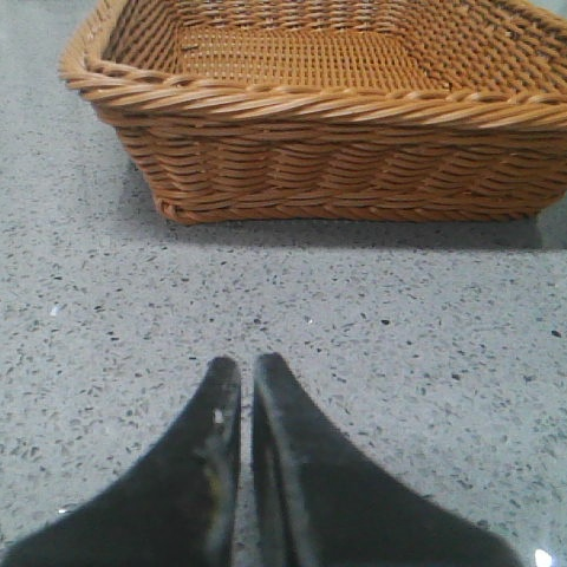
the brown basket located at (253, 109) horizontal offset from tool tip:
Right: 0.4 cm
forward distance from the jaw tips along the gripper's pointing direction to the brown basket located at (253, 109):
9.5 cm
fingers-to-brown basket located at (253, 109) vertical offset, tool frame:
Up: 5.2 cm
